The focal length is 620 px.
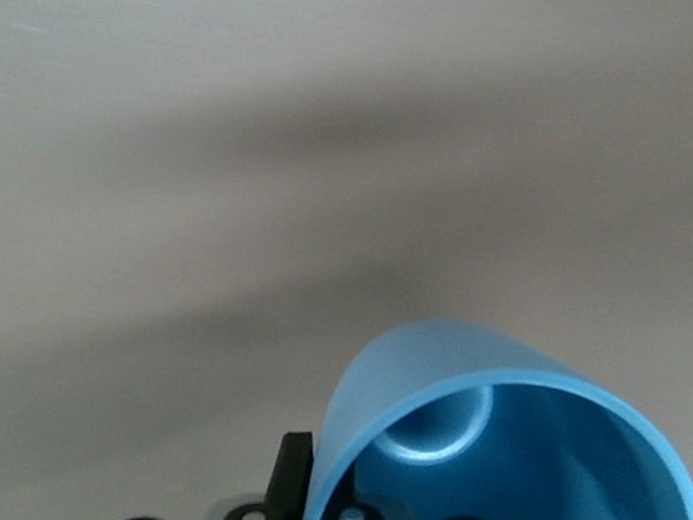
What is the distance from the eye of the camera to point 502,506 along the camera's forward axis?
0.199m

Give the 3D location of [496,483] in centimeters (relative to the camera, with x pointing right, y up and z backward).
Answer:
(4.9, -7.3, -20.5)

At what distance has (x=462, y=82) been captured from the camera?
0.257 meters

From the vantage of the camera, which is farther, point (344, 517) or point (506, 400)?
point (506, 400)

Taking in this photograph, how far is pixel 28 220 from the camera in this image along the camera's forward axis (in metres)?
0.260

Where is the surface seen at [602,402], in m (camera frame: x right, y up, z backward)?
(0.052, -0.029, -0.126)

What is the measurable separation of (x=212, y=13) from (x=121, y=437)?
0.663 feet

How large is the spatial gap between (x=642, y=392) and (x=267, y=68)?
25.5cm

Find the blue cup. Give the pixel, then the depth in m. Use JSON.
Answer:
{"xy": [504, 487], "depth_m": 0.202}

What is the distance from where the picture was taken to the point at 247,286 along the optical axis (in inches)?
11.12

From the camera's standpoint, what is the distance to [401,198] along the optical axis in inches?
10.79

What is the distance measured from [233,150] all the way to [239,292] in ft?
0.216

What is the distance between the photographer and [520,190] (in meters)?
0.279

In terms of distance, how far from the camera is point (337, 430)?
14.5 centimetres

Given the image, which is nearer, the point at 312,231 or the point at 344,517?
the point at 344,517

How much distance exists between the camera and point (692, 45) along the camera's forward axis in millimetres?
260

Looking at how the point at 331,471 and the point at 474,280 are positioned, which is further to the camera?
the point at 474,280

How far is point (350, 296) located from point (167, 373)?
0.093 meters
